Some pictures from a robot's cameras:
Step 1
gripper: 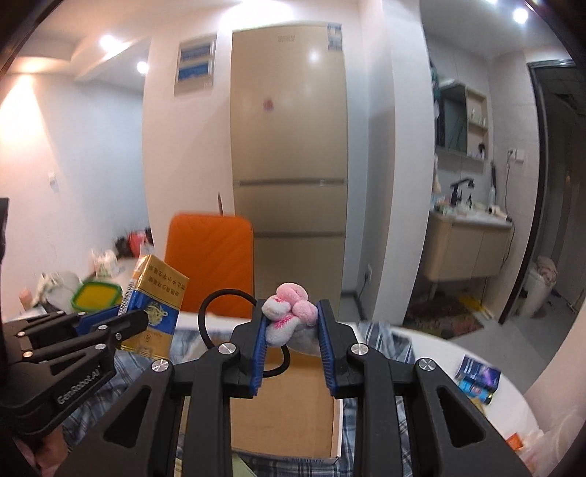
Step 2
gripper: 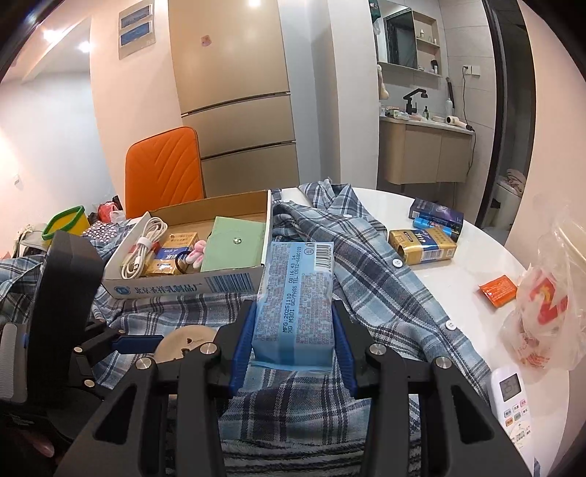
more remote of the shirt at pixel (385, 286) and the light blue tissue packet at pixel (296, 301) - The shirt
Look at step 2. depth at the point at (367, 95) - 930 mm
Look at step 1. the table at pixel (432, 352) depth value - 343 mm
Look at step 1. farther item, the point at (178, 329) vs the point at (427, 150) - The point at (427, 150)
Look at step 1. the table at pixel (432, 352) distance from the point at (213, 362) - 440 mm
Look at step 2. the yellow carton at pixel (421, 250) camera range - 238 mm
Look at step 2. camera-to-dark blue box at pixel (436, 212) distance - 312 mm
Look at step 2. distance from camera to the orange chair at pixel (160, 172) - 600 mm
